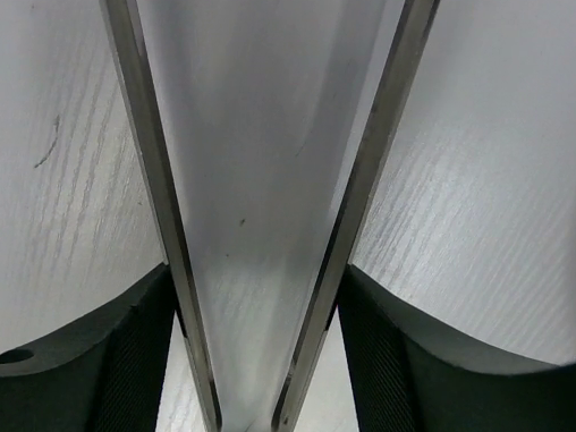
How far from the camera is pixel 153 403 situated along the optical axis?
11.3 cm

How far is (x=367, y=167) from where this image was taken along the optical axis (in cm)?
14.1

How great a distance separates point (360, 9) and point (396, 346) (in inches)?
3.55

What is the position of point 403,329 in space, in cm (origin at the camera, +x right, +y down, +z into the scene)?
(2.4, 2.4, 9.4)

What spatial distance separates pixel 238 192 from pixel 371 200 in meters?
0.04

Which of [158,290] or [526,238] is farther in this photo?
[526,238]

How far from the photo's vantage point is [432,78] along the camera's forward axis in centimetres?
13.2

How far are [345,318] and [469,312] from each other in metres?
0.05

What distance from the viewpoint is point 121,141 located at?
0.436 feet

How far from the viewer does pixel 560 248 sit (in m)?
0.16

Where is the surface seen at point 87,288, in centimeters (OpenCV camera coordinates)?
(-7.0, 2.5, 15.1)

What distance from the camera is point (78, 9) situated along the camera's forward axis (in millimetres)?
119

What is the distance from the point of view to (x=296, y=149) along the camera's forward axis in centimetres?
13.8

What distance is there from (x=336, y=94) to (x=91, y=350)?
95mm

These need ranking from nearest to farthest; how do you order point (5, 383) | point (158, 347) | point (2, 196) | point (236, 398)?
1. point (5, 383)
2. point (158, 347)
3. point (2, 196)
4. point (236, 398)

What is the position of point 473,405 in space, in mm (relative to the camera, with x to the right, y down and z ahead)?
(24, 24, 57)

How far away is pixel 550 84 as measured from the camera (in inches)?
5.32

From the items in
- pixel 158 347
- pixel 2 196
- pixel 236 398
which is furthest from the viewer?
pixel 236 398

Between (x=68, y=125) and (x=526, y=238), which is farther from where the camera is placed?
(x=526, y=238)

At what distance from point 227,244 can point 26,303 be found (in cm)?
7.5

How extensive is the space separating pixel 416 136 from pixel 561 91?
0.04 metres

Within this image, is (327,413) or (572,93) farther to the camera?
(327,413)

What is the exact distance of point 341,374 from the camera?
0.17 metres
